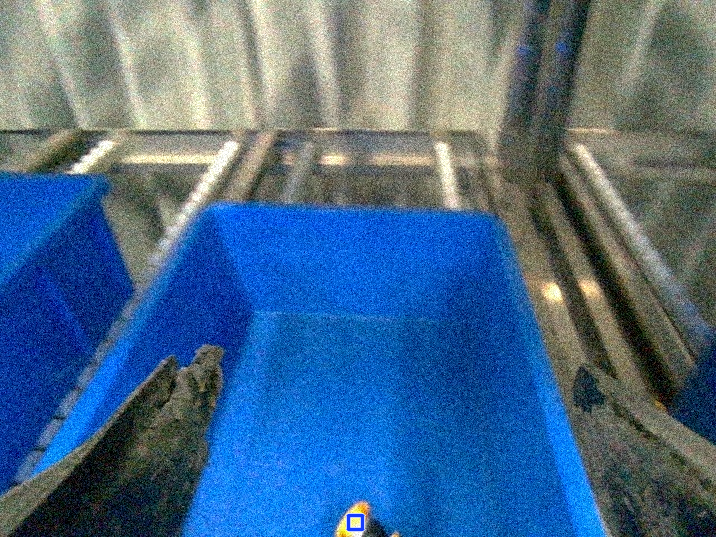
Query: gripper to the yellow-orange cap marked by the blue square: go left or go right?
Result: That's left.
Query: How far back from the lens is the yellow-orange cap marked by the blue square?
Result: About 38.1 cm.
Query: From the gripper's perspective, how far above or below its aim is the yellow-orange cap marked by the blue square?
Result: Should be 30.6 cm down.
